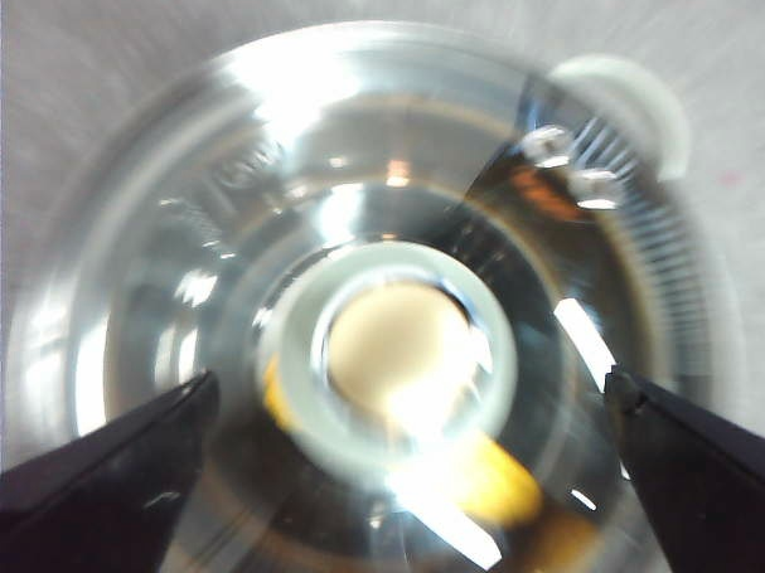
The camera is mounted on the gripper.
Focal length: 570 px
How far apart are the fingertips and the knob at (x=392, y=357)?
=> About 20mm
